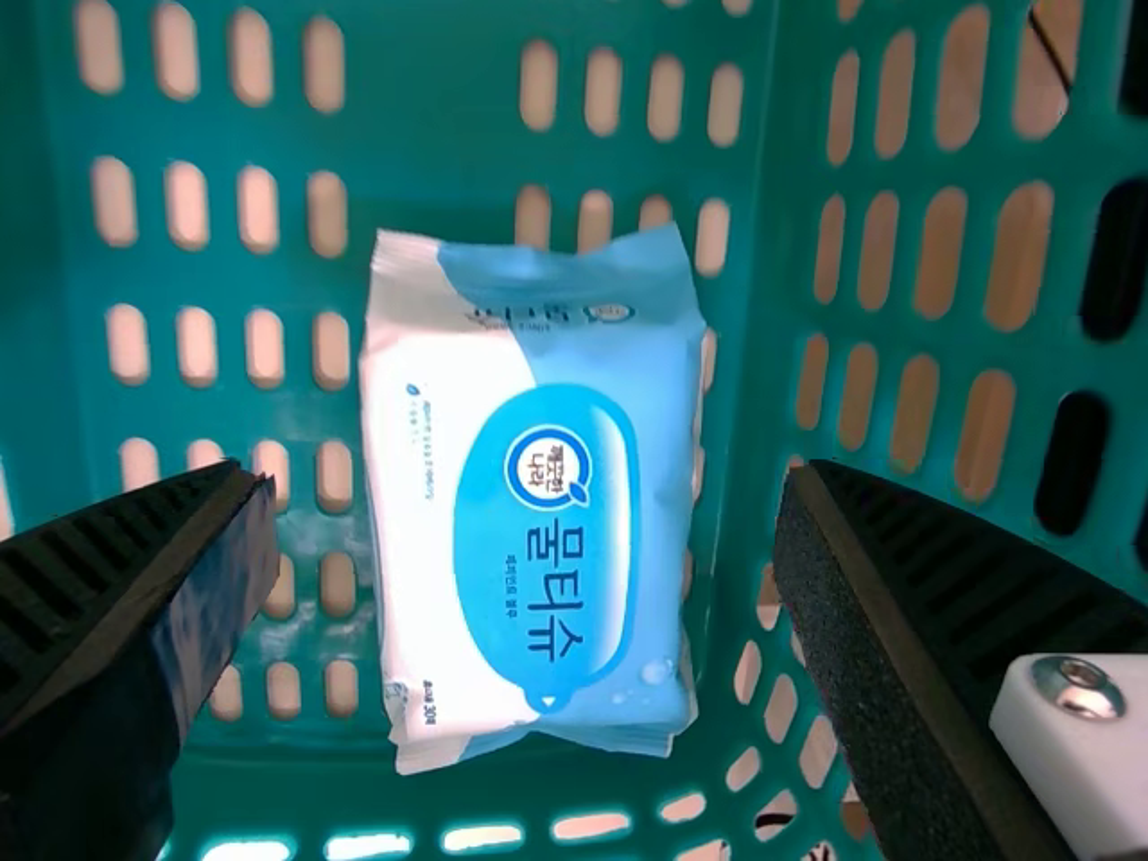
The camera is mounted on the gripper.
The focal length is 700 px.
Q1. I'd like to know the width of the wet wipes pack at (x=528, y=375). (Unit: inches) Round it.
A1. It's about 3 in across.

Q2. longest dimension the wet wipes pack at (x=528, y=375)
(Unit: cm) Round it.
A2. Looks like 13 cm.

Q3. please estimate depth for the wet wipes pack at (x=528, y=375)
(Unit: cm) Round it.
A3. It's about 16 cm away.

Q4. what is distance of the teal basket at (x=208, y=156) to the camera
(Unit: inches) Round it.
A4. Approximately 7 in.

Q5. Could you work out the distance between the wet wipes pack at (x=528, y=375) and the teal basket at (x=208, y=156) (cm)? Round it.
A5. Just about 11 cm.

